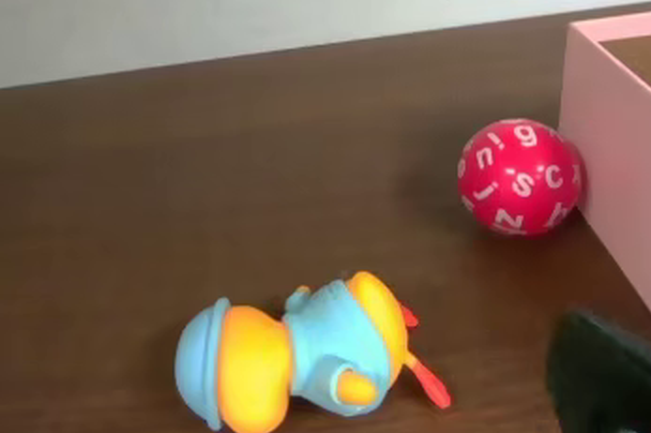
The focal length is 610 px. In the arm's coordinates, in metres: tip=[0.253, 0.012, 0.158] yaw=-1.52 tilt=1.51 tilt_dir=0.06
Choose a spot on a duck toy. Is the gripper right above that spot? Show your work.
Duck toy: pixel (327, 355)
Going straight down, the gripper lands: below the image
Error right in the image ≈ 0.007 m
Error up in the image ≈ 0.105 m
Image right, in the arm's axes = (cos(yaw), sin(yaw)) = (cos(-1.52), sin(-1.52)) = (0.051, -0.999)
Image up, in the arm's axes = (-sin(yaw), cos(yaw)) = (0.999, 0.051)
Move = error right × image right + error up × image up = 0.007 × (0.051, -0.999) + 0.105 × (0.999, 0.051) = (0.105, -0.002) m
New position = tip + move = (0.253, 0.012) + (0.105, -0.002) = (0.358, 0.010) m
Distance to move = √(0.105² + (-0.002)²) = 0.105 m
Lined up (within 0.02 m)? 0.105 ≥ 0.02, so no
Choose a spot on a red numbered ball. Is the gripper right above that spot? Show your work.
Red numbered ball: pixel (518, 164)
Going straight down, the gripper lands: below the image
Error right in the image ≈ 0.118 m
Error up in the image ≈ 0.202 m
Image right, in the arm's axes = (cos(yaw), sin(yaw)) = (cos(-1.52), sin(-1.52)) = (0.051, -0.999)
Image up, in the arm's axes = (-sin(yaw), cos(yaw)) = (0.999, 0.051)
Move = error right × image right + error up × image up = 0.118 × (0.051, -0.999) + 0.202 × (0.999, 0.051) = (0.208, -0.108) m
New position = tip + move = (0.253, 0.012) + (0.208, -0.108) = (0.461, -0.096) m
Distance to move = √(0.208² + (-0.108)²) = 0.234 m
Lined up (within 0.02 m)? 0.234 ≥ 0.02, so no
